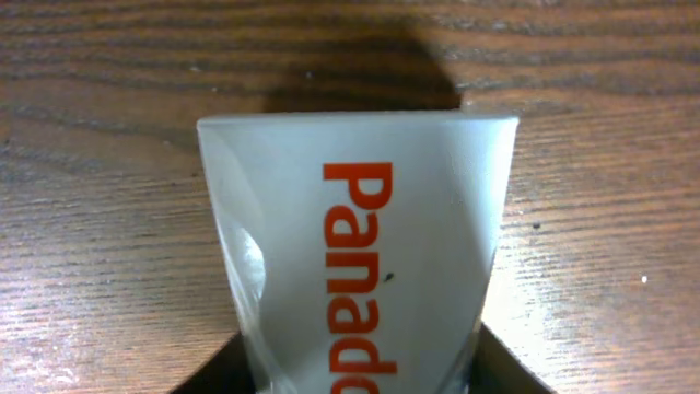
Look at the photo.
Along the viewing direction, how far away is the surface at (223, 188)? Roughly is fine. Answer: 6 centimeters
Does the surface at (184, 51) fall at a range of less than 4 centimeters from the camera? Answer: no
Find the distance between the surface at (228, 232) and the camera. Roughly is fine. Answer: 6 centimeters
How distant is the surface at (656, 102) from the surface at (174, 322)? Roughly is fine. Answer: 13 centimeters
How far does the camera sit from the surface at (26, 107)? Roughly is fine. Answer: 8 centimeters
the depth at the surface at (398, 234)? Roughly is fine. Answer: 6 centimeters
